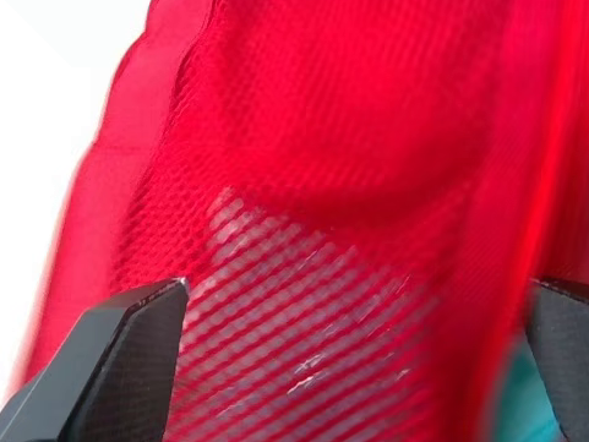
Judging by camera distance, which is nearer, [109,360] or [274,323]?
[109,360]

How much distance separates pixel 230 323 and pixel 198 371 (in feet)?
0.04

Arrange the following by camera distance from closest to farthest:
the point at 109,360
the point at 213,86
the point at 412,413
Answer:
the point at 109,360
the point at 412,413
the point at 213,86

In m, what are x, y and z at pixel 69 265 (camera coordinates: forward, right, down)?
(0.153, -0.071, 0.014)

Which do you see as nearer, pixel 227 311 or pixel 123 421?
pixel 123 421

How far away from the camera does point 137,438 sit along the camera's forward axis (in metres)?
0.07

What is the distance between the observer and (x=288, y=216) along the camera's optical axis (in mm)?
111

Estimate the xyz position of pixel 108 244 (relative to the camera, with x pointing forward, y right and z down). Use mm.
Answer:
(137, -52, 7)

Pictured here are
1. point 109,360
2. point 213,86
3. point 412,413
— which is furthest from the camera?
point 213,86

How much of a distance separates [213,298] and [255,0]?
0.269 ft

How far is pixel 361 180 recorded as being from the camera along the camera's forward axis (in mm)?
108

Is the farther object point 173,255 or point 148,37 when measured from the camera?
point 148,37

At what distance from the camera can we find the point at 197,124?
0.14 meters

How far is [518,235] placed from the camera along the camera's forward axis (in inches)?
3.70

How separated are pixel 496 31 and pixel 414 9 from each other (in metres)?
0.02

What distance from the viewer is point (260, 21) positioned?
0.13 meters

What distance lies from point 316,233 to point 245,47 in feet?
0.19

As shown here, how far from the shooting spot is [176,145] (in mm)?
134

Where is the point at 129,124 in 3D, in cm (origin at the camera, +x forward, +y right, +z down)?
(15.9, -5.4, -3.1)

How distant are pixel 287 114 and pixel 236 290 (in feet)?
0.16

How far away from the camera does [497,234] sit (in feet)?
0.31

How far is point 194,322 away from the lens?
11.2 centimetres

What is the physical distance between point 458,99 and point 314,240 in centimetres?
4.7
